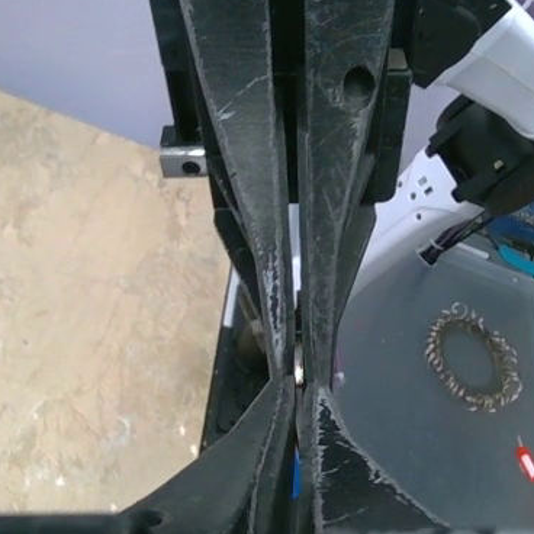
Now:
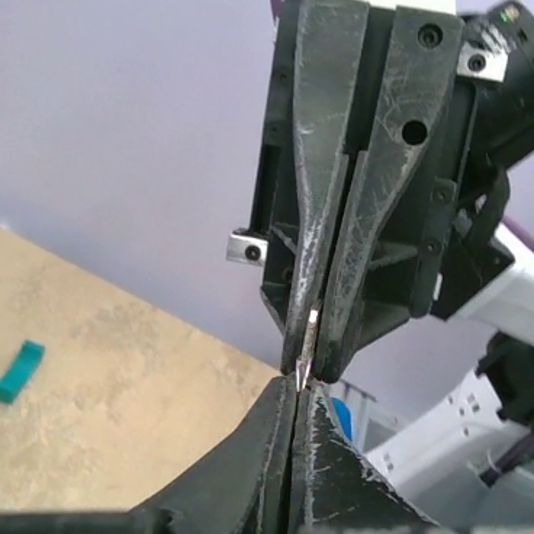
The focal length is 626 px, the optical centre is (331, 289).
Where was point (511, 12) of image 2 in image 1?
out of view
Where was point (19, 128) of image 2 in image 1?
out of view
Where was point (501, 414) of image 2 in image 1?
[456, 195]
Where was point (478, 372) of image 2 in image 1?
[429, 152]
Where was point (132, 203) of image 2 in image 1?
out of view
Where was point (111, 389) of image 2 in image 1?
[15, 210]
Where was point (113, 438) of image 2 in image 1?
[31, 263]
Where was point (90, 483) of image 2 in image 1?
[15, 313]
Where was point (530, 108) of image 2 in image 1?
moved
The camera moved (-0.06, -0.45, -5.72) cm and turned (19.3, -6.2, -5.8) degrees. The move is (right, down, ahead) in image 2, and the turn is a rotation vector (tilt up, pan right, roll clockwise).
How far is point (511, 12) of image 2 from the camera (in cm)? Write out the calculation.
Match in image 1: out of view, so can't triangulate
Depth ~ 27.3 cm
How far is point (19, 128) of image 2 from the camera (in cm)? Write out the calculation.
Match in image 1: out of view, so can't triangulate
Depth ~ 82.2 cm
